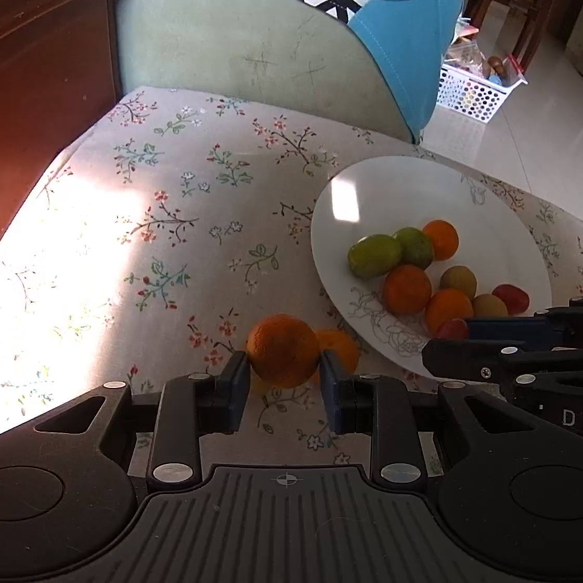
Seen from the camera, the plate at (386,194) lies at a depth of 30.6 cm.
Seen from the camera, the white basket at (467,93) lies at a depth of 106.6 cm.
Seen from the camera, the green fruit at (378,253) lies at a depth of 24.1 cm.
The green fruit at (378,253) is roughly 2.6 cm across.
The plate at (386,194) and the green fruit at (378,253) are 8.5 cm apart.
